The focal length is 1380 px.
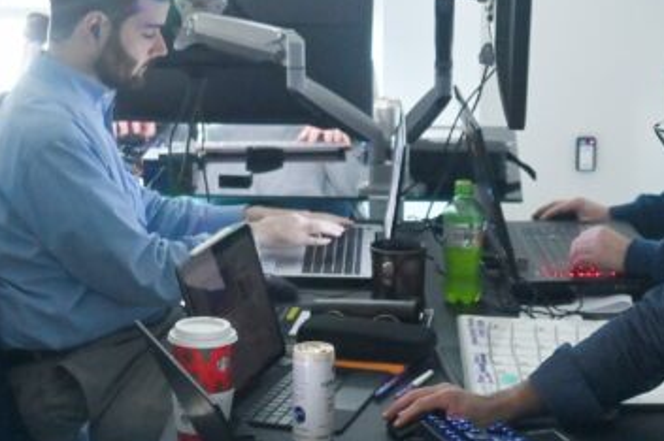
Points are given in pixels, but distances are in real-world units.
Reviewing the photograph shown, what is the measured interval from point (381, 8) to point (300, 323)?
2545 mm

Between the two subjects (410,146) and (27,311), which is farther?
(410,146)

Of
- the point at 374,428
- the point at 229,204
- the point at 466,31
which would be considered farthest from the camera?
the point at 466,31

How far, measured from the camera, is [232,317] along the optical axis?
1834 mm

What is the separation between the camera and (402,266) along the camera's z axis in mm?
2196

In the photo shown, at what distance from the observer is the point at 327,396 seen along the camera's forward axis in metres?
1.65

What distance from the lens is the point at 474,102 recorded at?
2.62 meters

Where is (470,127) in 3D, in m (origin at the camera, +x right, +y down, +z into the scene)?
(0.25, -0.17, 2.45)

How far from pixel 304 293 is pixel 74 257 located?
1.24 ft

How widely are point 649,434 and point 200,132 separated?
1.77m

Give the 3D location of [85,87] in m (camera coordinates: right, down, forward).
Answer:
(-0.43, -0.23, 2.46)

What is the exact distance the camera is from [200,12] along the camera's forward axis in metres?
2.60

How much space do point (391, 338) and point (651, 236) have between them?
988mm

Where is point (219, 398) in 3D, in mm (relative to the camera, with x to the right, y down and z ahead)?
(-134, 215, 1701)

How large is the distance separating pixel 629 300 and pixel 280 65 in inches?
33.7

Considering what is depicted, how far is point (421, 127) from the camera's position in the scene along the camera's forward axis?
2.70 metres

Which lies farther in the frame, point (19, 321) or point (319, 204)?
point (319, 204)

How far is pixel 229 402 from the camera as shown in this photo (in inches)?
67.7

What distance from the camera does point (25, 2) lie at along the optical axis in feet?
14.7

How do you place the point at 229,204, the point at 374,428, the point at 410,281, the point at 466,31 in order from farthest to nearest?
the point at 466,31 > the point at 229,204 > the point at 410,281 > the point at 374,428

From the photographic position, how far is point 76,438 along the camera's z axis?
2341mm

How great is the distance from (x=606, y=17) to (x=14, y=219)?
2.62 meters
